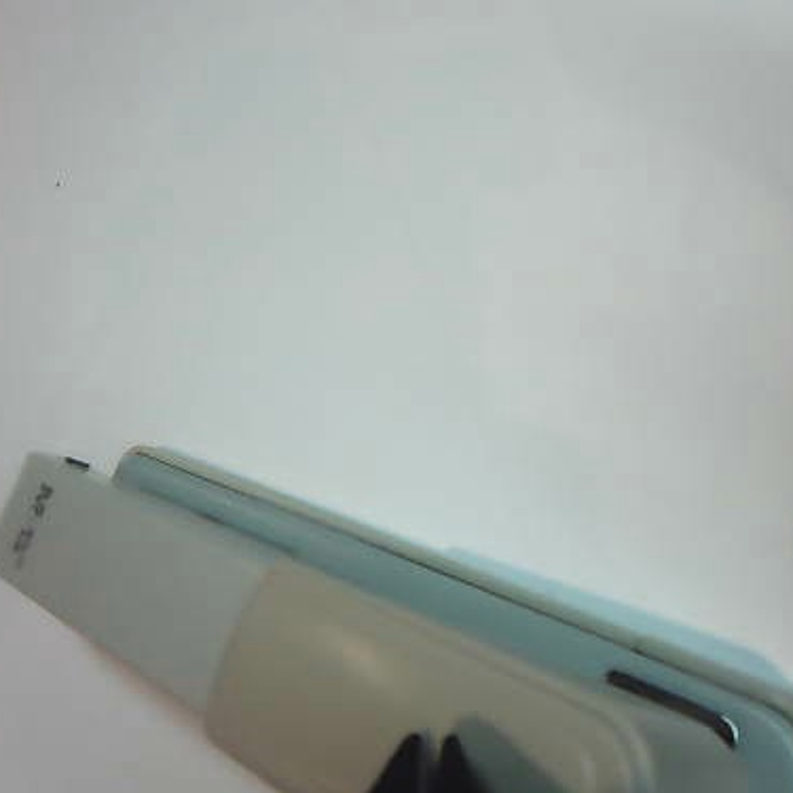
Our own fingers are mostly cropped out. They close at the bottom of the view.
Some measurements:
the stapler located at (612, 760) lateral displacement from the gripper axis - 0.7 in to the right
